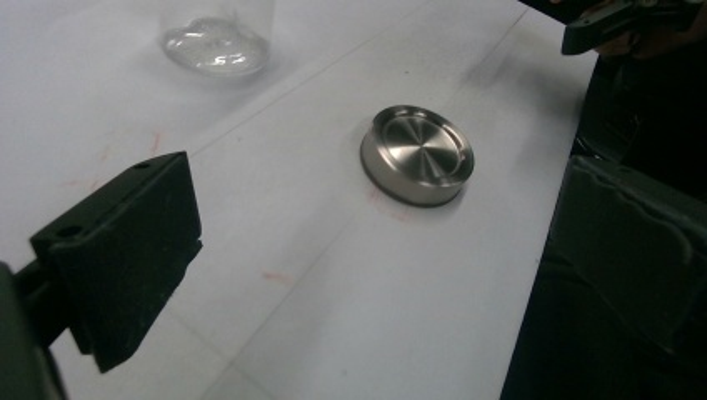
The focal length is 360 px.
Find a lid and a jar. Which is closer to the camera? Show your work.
Lid: at (417, 154), depth ≈ 22.7 cm
Jar: at (217, 42), depth ≈ 26.9 cm
Compare the depths: 22.7 < 26.9
Closer: lid
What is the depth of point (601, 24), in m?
0.234
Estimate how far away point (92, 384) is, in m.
0.131
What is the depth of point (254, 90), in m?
0.249
